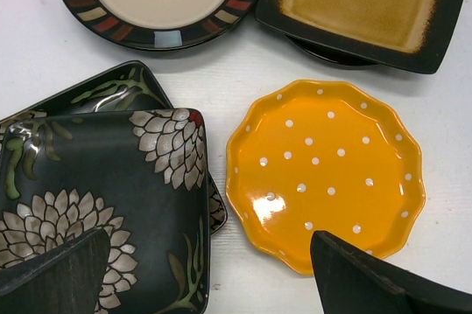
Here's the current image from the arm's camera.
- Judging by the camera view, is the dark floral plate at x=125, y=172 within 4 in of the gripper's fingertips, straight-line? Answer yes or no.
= no
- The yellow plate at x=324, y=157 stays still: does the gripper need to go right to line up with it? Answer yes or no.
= yes
